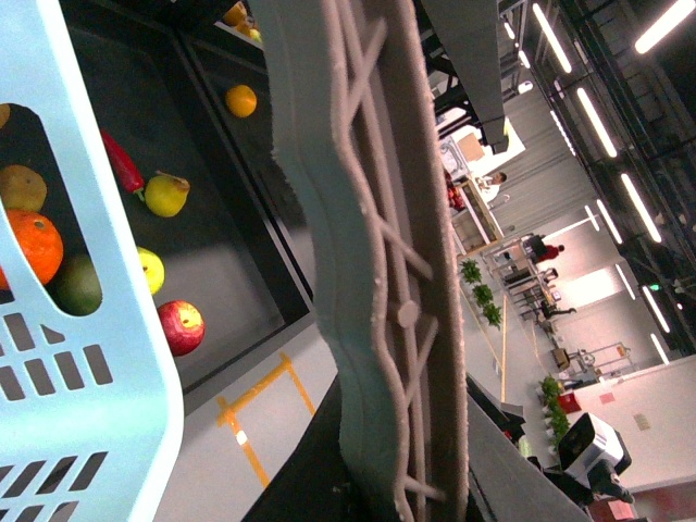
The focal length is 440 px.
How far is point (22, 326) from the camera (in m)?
0.226
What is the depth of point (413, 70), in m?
0.062
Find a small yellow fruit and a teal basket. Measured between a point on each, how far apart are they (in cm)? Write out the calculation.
Small yellow fruit: pixel (165, 190), depth ≈ 71.9 cm
Teal basket: pixel (92, 410), depth ≈ 23.1 cm
Difference in the image plane ≈ 26.1 cm
Depth difference = 71.9 - 23.1 = 48.8 cm
Total distance = √(difference in the image plane² + depth difference²) = √(26.1² + 48.8²) = 55.3 cm
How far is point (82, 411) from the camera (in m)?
0.232
